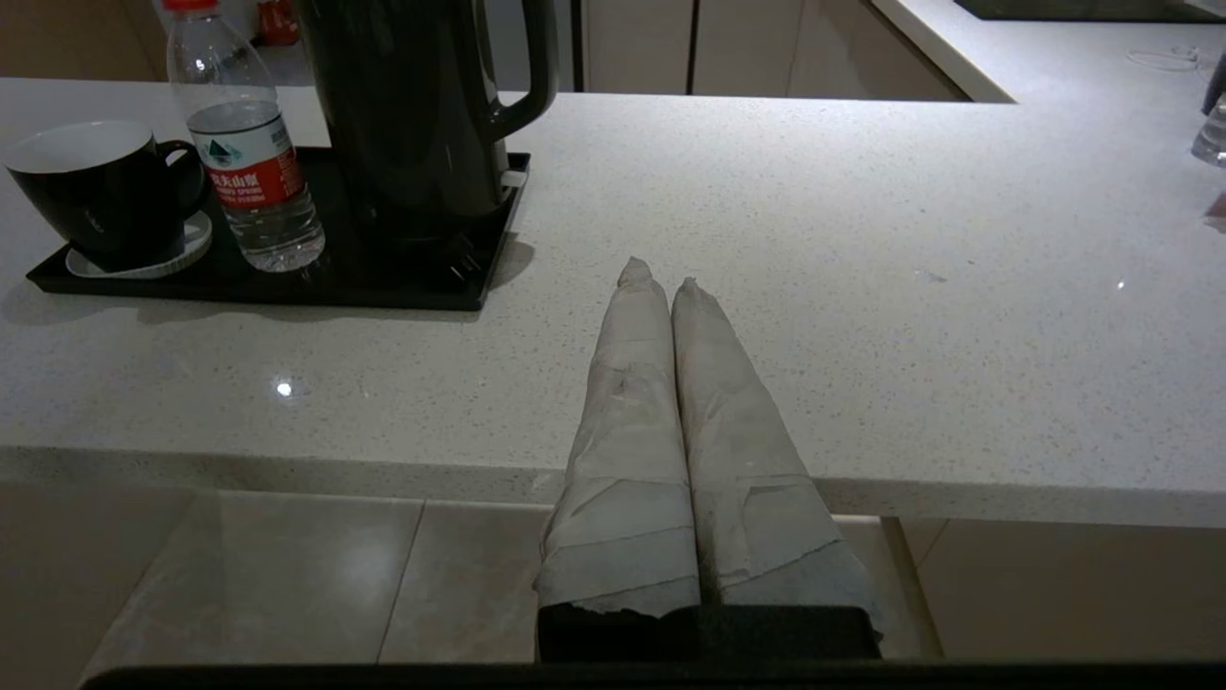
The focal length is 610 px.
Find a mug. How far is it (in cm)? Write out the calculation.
Location: (91, 171)
Opposite edges: (94, 122), (128, 268)
Size in the image = sqrt((128 - 94)**2 + (268 - 122)**2) = 150 px
Physical size ~ 10.5 cm
Distance from the camera = focal length * physical size / size in the image = 610 * 10.5 / 150 = 42.7 cm
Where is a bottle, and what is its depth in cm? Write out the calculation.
Location: (223, 84)
Opposite edges: (197, 147), (281, 115)
Size in the image = sqrt((281 - 197)**2 + (147 - 115)**2) = 90 px
Physical size ~ 5.8 cm
Distance from the camera = focal length * physical size / size in the image = 610 * 5.8 / 90 = 39.3 cm
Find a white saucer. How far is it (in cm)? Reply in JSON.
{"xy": [197, 226], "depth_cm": 48.7}
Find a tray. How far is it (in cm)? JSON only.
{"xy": [347, 279], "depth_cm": 46.1}
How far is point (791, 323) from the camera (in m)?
0.45
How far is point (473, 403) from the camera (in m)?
0.38
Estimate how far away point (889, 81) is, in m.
1.18
